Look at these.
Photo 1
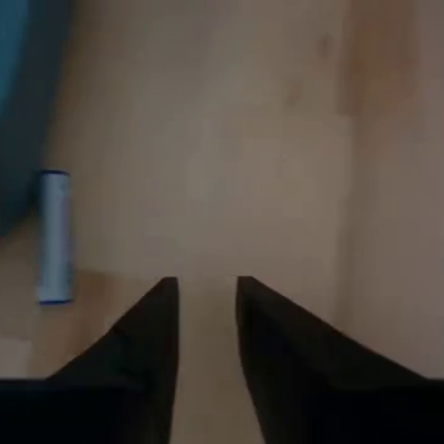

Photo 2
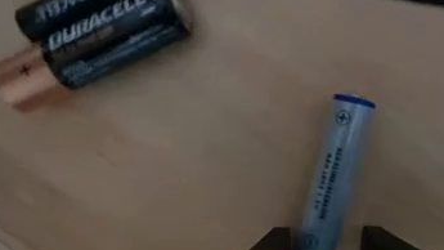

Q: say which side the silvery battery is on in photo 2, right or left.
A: right
